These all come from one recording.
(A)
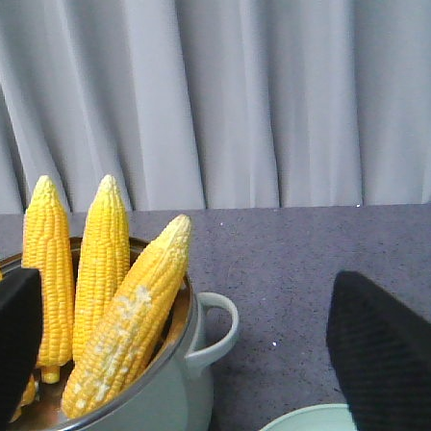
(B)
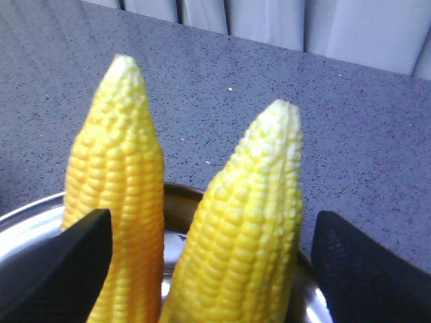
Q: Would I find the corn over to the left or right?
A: Left
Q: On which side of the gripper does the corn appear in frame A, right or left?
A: Left
